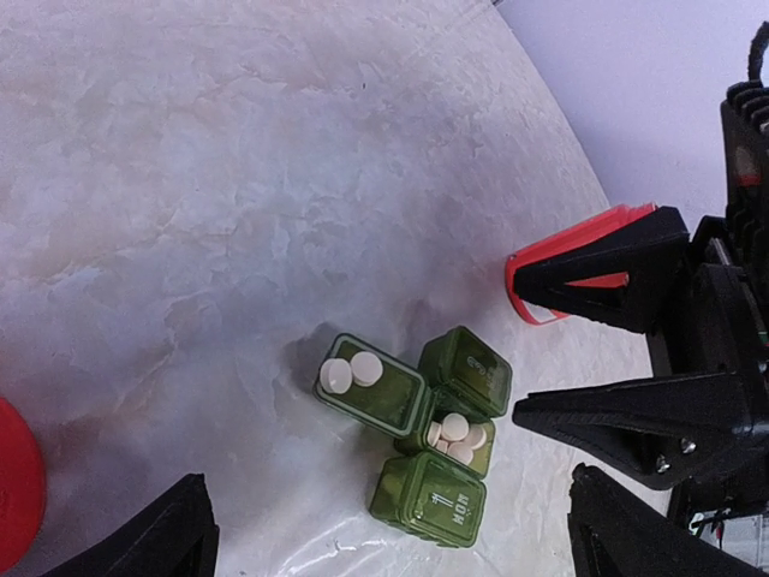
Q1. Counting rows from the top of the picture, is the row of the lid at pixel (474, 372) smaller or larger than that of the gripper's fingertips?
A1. Smaller

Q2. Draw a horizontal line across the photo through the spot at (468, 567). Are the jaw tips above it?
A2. Yes

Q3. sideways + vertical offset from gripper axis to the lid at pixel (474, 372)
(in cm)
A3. 3.6 centimeters right / 2.1 centimeters down

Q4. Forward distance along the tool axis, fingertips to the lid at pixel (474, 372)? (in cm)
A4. About 7.9 centimeters

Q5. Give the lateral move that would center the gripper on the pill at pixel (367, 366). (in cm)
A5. 0.8 centimeters left

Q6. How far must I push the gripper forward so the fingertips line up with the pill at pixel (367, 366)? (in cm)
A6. About 6.2 centimeters

